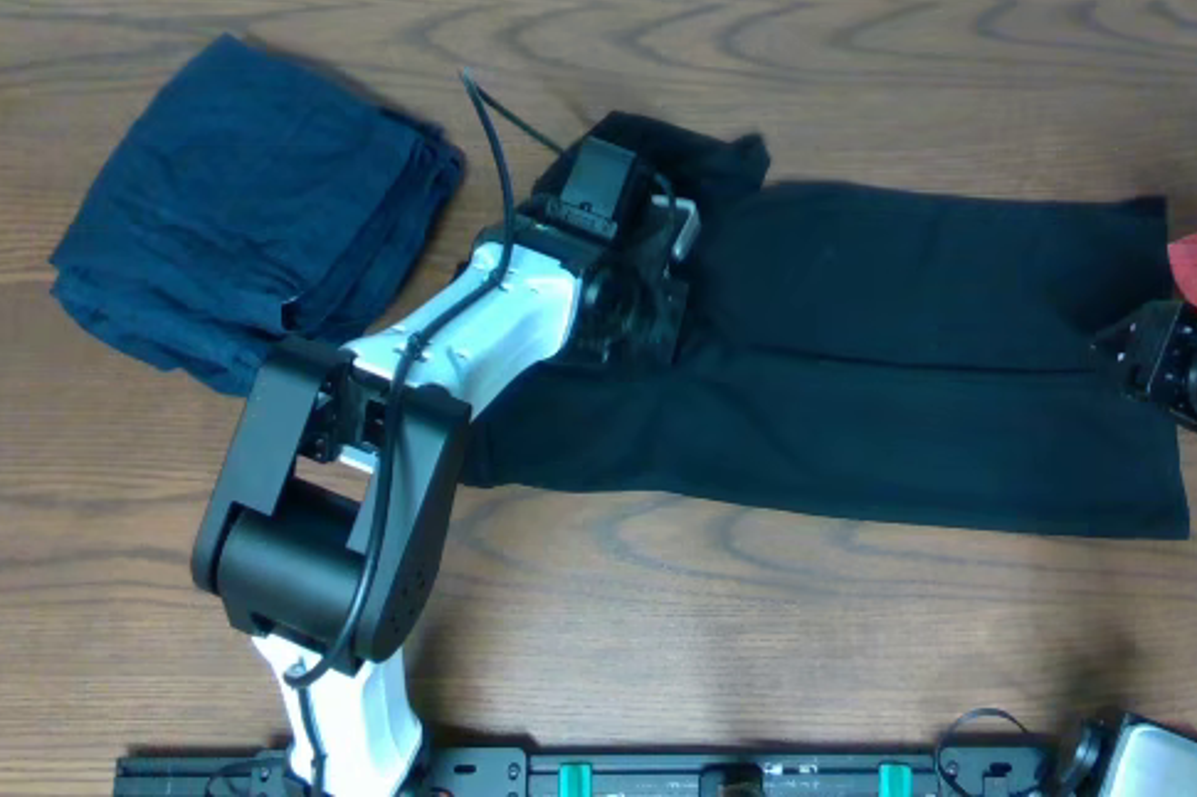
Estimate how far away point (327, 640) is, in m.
0.496
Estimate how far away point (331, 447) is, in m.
0.530
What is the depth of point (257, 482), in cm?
49.0
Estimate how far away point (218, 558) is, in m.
0.496
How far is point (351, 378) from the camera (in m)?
0.508
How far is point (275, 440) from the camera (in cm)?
48.9
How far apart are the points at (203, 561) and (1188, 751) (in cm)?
51.4
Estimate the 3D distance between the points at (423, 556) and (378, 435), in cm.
5.9
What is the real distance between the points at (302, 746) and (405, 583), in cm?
19.6
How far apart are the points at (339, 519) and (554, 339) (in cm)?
19.2
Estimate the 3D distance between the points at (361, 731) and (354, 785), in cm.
6.5
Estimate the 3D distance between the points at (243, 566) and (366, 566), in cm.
5.5
